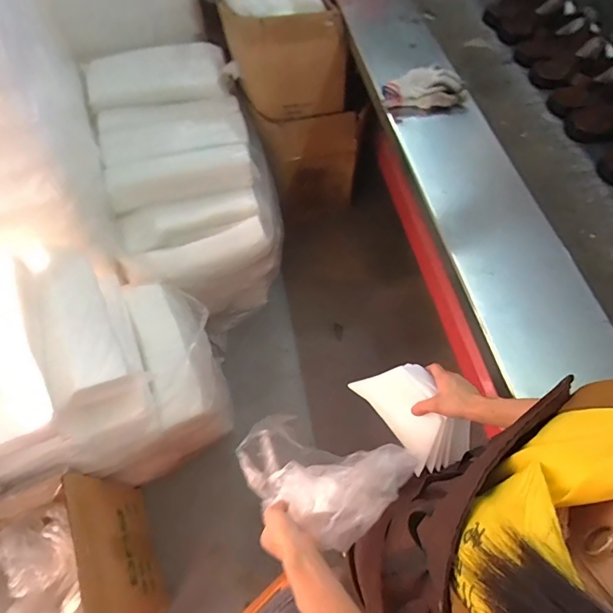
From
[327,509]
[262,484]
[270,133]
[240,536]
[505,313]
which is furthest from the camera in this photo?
[270,133]

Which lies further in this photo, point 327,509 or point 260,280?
point 260,280

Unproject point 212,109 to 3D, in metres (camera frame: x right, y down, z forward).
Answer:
(-0.310, -0.652, 1.362)

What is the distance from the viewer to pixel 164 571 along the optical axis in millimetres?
1171

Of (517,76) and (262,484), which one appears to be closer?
(262,484)

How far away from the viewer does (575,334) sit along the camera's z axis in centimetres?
73.2

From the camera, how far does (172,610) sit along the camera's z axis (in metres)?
1.154

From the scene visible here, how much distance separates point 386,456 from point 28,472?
2.583 ft

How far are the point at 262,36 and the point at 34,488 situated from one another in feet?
4.300

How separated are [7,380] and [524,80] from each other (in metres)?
1.473

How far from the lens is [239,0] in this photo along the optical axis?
47.49 inches

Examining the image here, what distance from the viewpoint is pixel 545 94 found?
1.019 meters

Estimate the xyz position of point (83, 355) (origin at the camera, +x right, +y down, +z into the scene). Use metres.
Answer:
(-0.490, 0.107, 0.905)

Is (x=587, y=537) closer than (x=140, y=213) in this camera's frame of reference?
Yes

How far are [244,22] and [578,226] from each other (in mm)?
1087

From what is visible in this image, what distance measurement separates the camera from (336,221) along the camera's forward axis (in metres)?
1.498

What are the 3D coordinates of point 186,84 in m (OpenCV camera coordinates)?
(-0.390, -0.722, 1.339)

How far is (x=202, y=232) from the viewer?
4.357ft

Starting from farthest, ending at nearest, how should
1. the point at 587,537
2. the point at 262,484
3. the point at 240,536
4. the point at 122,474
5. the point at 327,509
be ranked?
the point at 240,536 → the point at 122,474 → the point at 262,484 → the point at 327,509 → the point at 587,537

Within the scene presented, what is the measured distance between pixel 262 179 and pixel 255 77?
33.2 cm

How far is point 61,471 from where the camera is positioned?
880 millimetres

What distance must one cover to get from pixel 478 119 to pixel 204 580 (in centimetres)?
144.7

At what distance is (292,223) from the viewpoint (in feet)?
5.036
